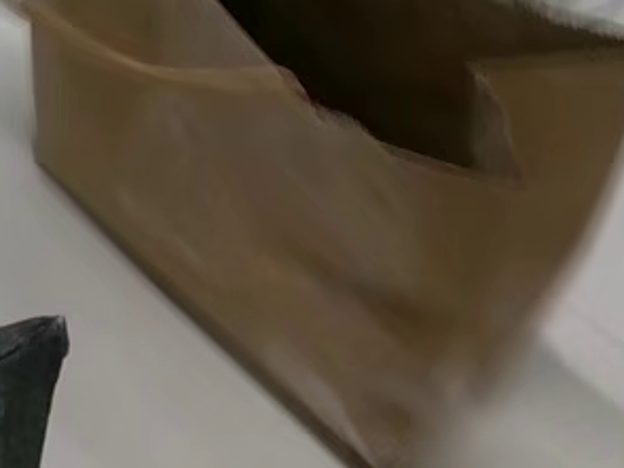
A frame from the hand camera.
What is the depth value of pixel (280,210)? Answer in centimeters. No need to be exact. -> 25 centimeters.
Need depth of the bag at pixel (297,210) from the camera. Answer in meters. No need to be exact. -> It's 0.25 meters away.
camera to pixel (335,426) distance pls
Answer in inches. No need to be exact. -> 11 inches.
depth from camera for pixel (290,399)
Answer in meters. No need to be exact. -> Approximately 0.30 meters.
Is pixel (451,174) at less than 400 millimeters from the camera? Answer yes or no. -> yes
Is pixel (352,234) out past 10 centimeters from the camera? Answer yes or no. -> yes
